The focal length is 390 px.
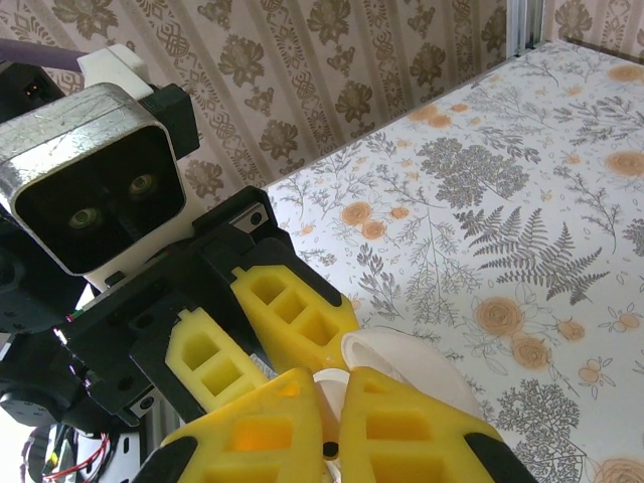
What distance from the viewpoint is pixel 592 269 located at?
35.8cm

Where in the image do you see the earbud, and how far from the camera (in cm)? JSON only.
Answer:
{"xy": [332, 397], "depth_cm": 10.2}

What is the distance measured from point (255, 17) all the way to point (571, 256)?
0.49 m

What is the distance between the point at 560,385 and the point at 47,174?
354mm

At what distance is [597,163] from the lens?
17.16 inches

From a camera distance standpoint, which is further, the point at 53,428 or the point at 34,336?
the point at 53,428

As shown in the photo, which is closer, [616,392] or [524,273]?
[616,392]

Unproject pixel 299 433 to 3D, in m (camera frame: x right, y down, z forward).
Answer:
(-0.004, 0.032, 0.064)

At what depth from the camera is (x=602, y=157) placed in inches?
17.31

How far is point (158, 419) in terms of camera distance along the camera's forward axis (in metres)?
0.40

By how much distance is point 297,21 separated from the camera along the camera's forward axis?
1.821 feet

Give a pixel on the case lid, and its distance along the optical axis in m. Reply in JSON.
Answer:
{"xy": [408, 364], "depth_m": 0.103}

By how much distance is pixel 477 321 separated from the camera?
36.2 cm

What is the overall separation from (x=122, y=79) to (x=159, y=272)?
0.07 m

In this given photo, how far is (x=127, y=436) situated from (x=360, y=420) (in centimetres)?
41.3

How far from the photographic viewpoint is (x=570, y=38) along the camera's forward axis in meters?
0.62

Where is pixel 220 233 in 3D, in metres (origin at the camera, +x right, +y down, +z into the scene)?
(-0.041, -0.003, 0.155)

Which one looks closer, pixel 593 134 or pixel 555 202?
pixel 555 202

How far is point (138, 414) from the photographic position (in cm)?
16.3
